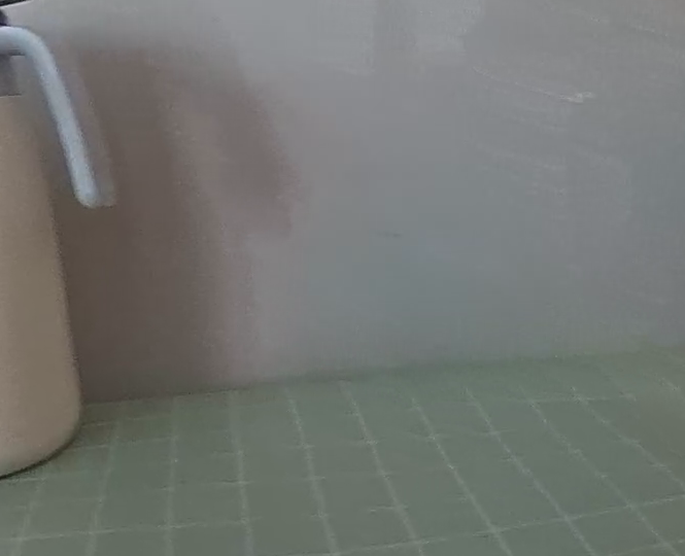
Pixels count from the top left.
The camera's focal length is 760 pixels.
Operator: Which is nearer to us in this shot, the surface at (286, 479) or the surface at (227, 354)?
A. the surface at (286, 479)
B. the surface at (227, 354)
Robot: A
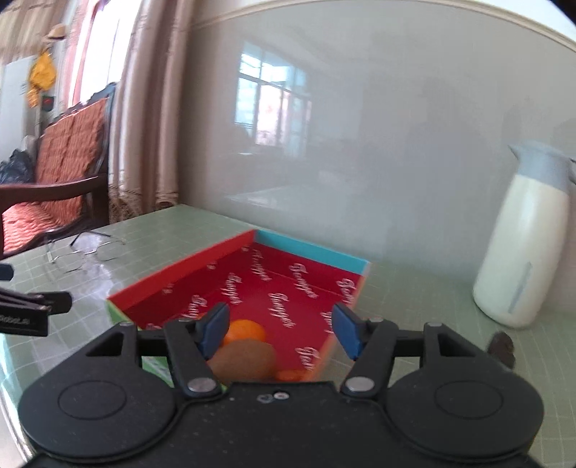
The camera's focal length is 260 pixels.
Operator: Which is nearer to us in this shot, the surface at (309, 246) or the surface at (376, 118)?
A. the surface at (376, 118)
B. the surface at (309, 246)
Robot: B
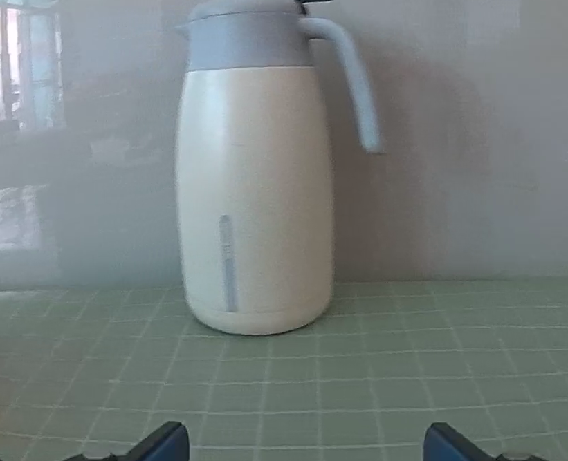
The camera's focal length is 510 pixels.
Operator: Which is nearer to us in this shot, the surface at (199, 332) or the surface at (162, 265)?
A. the surface at (199, 332)
B. the surface at (162, 265)
Robot: A
